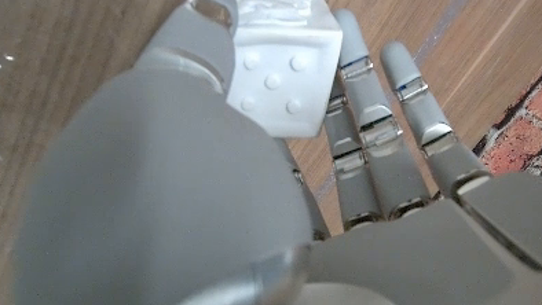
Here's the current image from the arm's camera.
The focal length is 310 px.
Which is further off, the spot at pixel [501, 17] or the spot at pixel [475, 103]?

the spot at pixel [475, 103]

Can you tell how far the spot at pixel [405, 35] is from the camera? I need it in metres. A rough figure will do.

0.25 metres

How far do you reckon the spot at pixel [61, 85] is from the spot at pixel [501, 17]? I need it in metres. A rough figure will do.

0.38 metres

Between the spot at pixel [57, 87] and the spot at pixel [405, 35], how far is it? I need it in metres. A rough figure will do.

0.24 metres

